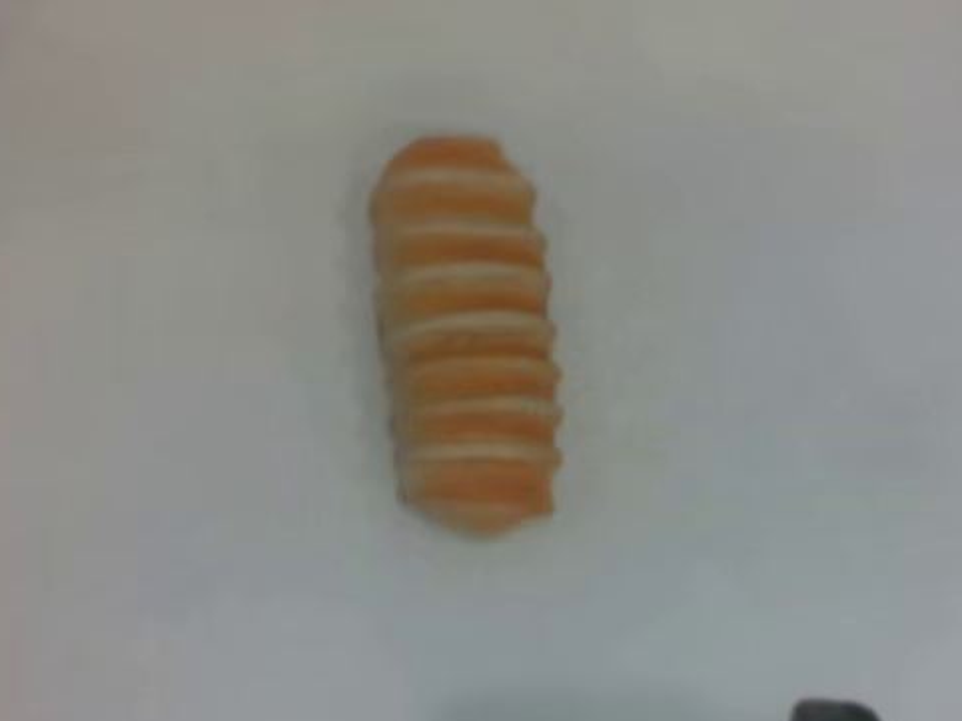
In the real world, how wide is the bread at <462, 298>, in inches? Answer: It measures about 2.4 inches.
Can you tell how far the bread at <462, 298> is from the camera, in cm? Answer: Maybe 41.5 centimetres.
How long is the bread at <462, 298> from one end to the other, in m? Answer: Around 0.144 metres long.
